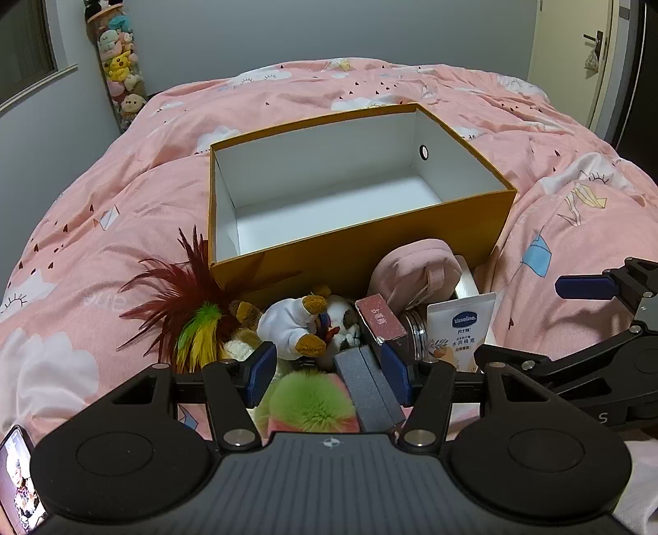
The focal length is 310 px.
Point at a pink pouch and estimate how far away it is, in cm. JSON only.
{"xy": [415, 271], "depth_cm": 24.7}
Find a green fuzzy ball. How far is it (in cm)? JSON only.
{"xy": [309, 399], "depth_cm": 21.0}
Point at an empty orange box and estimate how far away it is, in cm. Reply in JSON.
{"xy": [350, 255], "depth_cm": 26.2}
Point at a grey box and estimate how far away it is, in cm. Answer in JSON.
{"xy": [365, 387], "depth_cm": 22.7}
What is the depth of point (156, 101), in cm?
93.0
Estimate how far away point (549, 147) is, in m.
0.436
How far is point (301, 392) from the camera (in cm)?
21.6
